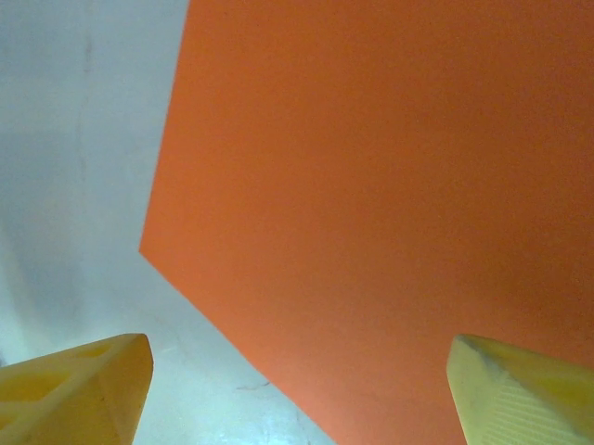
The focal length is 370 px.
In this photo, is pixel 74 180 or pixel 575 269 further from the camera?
pixel 74 180

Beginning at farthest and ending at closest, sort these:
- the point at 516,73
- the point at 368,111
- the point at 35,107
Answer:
the point at 35,107
the point at 368,111
the point at 516,73

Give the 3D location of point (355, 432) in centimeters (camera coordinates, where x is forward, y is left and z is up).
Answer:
(15.0, -2.5, -8.7)

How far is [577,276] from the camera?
0.298 feet

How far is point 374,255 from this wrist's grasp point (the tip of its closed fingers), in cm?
4.3

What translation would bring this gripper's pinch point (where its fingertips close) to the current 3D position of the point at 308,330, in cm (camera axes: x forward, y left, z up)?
(5.3, -0.4, -1.0)

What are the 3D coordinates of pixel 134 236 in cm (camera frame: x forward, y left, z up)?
(19.7, 8.7, -0.8)

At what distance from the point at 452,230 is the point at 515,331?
0.03 meters

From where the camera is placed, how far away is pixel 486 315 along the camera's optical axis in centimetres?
10.6

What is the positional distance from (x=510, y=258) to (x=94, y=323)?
0.880 feet

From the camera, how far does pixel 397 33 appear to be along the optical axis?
0.10m

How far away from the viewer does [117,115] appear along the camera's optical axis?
0.17 meters

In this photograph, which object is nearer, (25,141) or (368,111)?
(368,111)

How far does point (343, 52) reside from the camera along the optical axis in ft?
0.35

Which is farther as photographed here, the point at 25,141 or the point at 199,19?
the point at 25,141

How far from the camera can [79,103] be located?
18.8 cm

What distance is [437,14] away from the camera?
9.1 centimetres

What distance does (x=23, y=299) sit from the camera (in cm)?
33.1

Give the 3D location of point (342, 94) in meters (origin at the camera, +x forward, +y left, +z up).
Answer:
(0.110, -0.014, 0.039)

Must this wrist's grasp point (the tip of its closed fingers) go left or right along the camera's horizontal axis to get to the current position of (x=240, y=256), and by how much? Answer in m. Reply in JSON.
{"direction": "left", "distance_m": 0.024}

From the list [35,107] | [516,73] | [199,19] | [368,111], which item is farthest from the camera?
[35,107]

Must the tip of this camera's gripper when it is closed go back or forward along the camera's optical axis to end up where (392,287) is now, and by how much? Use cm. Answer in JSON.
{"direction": "forward", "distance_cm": 2.7}

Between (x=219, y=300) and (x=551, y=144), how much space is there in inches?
5.58

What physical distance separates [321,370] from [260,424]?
2.46 inches

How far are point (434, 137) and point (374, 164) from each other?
19 millimetres

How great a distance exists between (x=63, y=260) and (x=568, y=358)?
0.29 m

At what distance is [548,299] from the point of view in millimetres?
96
